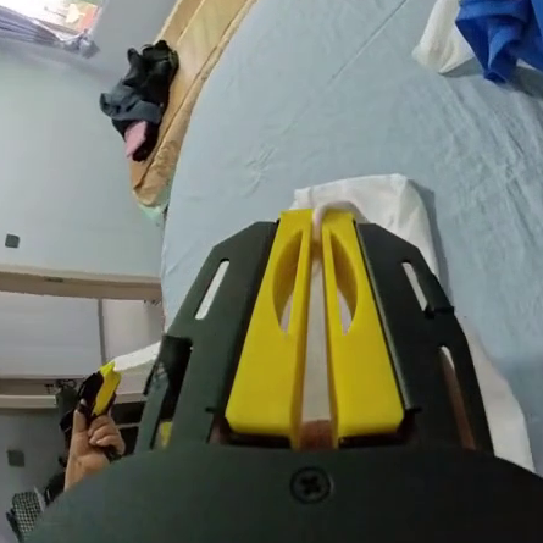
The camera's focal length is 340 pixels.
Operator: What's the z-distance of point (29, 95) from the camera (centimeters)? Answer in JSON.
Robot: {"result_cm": 279.8}
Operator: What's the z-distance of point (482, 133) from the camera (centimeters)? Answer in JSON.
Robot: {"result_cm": 29.8}
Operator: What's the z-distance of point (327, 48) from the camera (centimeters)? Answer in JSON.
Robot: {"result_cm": 49.5}
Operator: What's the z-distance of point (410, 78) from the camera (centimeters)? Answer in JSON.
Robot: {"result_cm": 36.8}
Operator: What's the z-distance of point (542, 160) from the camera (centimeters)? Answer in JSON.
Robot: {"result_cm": 24.8}
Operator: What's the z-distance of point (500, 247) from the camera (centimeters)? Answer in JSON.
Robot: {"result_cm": 28.7}
